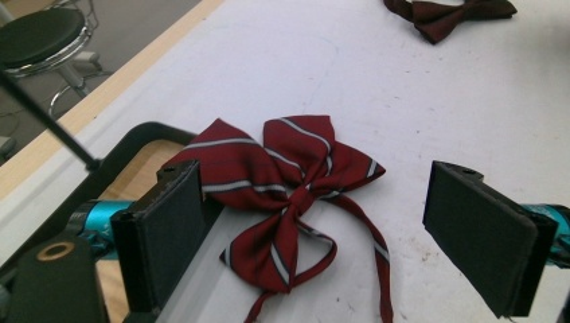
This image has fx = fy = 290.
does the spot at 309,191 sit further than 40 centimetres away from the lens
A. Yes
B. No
B
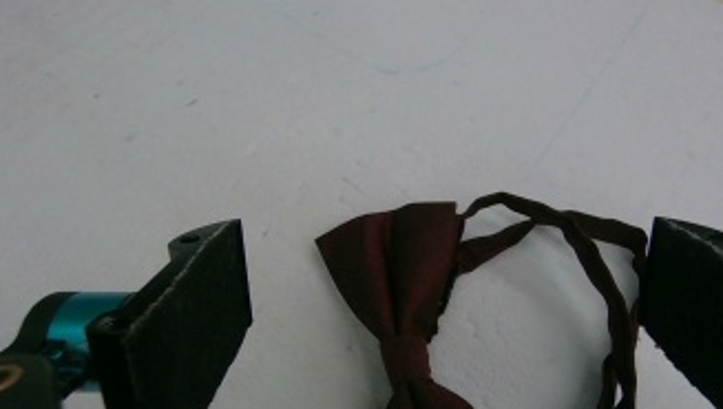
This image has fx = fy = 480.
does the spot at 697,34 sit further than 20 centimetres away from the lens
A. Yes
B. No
A
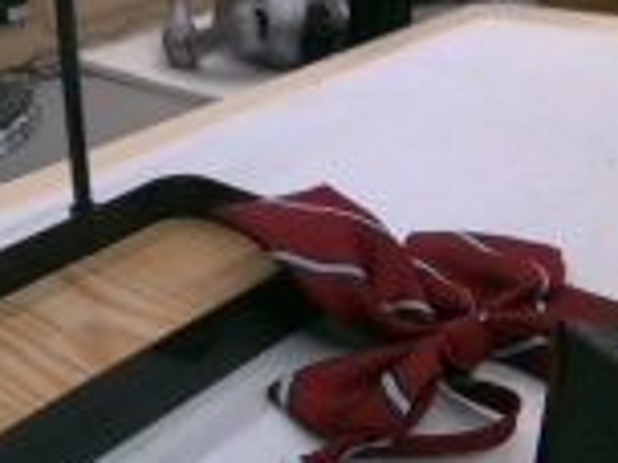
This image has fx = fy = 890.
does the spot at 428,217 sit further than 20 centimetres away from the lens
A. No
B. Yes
B
